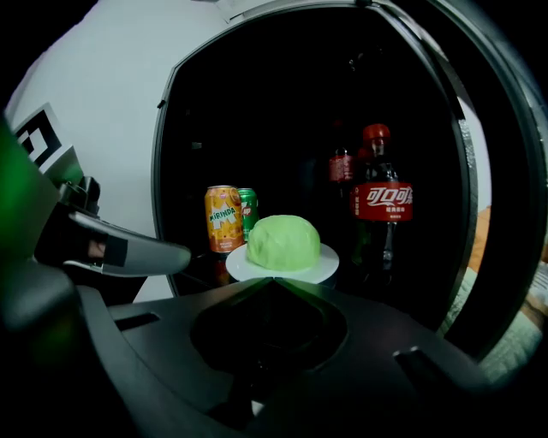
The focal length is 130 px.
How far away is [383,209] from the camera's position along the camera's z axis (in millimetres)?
85

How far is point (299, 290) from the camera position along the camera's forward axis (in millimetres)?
78

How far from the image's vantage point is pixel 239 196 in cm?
21.6

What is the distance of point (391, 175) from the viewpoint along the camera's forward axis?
80mm

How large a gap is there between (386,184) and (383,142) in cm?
4.5

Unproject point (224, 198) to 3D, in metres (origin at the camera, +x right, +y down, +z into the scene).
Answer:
(-0.077, -0.029, 0.192)

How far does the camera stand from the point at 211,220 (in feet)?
0.637

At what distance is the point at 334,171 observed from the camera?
0.200 metres

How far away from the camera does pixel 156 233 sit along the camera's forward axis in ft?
0.478

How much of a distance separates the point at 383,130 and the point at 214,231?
0.247 metres

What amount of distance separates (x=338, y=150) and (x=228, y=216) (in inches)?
8.62

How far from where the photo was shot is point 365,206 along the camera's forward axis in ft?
0.318

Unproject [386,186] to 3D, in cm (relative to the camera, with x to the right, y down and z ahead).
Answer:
(8.8, -2.3, 8.1)

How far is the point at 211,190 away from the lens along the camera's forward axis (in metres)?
0.192

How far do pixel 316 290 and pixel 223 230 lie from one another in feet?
0.537

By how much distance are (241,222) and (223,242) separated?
0.047m

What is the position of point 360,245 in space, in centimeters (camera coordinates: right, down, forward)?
(8.3, 2.8, 10.9)

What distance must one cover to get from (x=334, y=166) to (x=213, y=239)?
235mm
